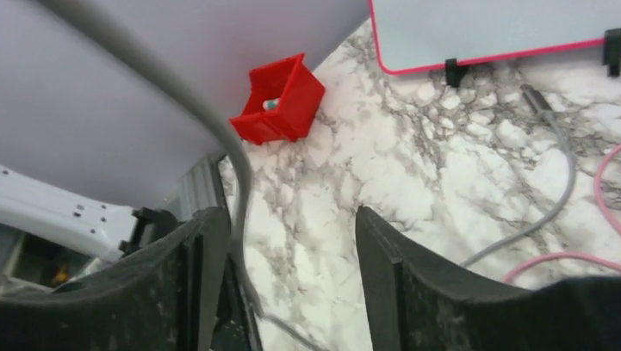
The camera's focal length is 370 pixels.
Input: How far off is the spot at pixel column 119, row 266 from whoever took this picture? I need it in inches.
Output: Its depth is about 3.5 in.
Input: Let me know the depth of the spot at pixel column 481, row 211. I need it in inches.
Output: Close to 14.3 in.
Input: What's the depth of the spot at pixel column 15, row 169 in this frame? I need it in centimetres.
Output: I'd say 67.8 cm.
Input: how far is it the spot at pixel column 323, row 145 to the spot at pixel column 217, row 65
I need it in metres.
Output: 0.277 m
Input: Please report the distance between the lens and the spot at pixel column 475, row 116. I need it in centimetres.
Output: It's about 42.3 cm away.
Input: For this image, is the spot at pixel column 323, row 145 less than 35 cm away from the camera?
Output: No
